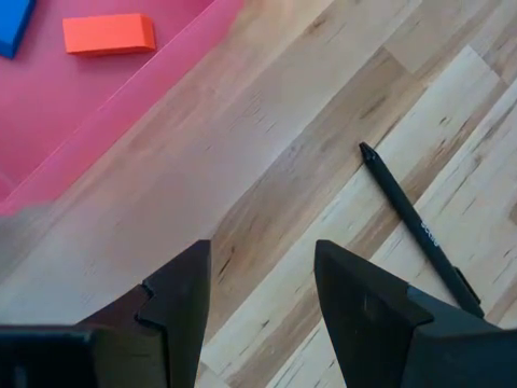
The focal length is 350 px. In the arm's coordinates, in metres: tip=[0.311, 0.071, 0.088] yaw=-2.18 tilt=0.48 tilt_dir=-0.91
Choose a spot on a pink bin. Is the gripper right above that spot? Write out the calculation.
Pink bin: pixel (5, 124)
Where the gripper would land: (229, 247)
Gap right in the image ≈ -0.128 m
Gap up in the image ≈ 0.069 m
Image right, in the arm's axes = (cos(yaw), sin(yaw)) = (cos(-2.18), sin(-2.18)) = (-0.572, -0.820)
Image up, in the arm's axes = (-sin(yaw), cos(yaw)) = (0.820, -0.572)
Move = gap right × image right + gap up × image up = -0.128 × (-0.572, -0.820) + 0.069 × (0.820, -0.572) = (0.130, 0.065) m
Target = tip + move = (0.311, 0.071) + (0.130, 0.065) = (0.441, 0.136) m
Length of the move = √(0.130² + 0.065²) = 0.145 m
Lined up (within 0.02 m)? 0.145 ≥ 0.02, so no
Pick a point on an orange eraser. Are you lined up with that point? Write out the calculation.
Orange eraser: pixel (116, 33)
Where the gripper would land: (229, 247)
Gap right in the image ≈ -0.066 m
Gap up in the image ≈ 0.121 m
Image right, in the arm's axes = (cos(yaw), sin(yaw)) = (cos(-2.18), sin(-2.18)) = (-0.572, -0.820)
Image up, in the arm's axes = (-sin(yaw), cos(yaw)) = (0.820, -0.572)
Move = gap right × image right + gap up × image up = -0.066 × (-0.572, -0.820) + 0.121 × (0.820, -0.572) = (0.137, -0.015) m
Target = tip + move = (0.311, 0.071) + (0.137, -0.015) = (0.448, 0.056) m
Length of the move = √(0.137² + (-0.015)²) = 0.138 m
Lined up (within 0.02 m)? 0.138 ≥ 0.02, so no
